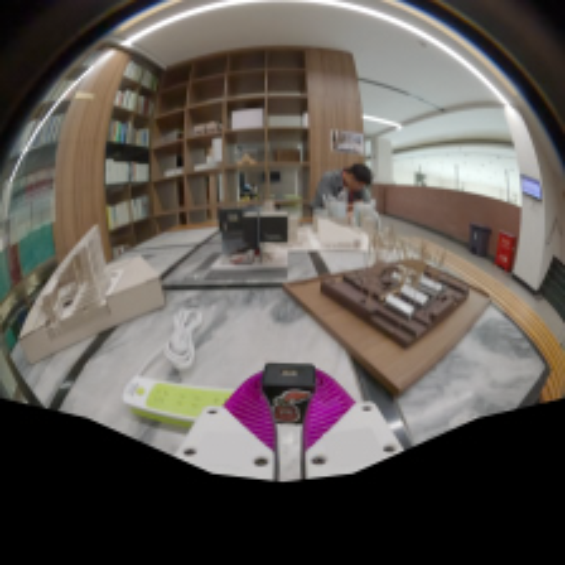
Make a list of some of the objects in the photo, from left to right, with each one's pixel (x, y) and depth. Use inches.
green white power strip: [165, 402], 9.5 in
white architectural model: [331, 233], 44.5 in
wooden board: [397, 366], 12.9 in
brown architectural model: [404, 293], 18.9 in

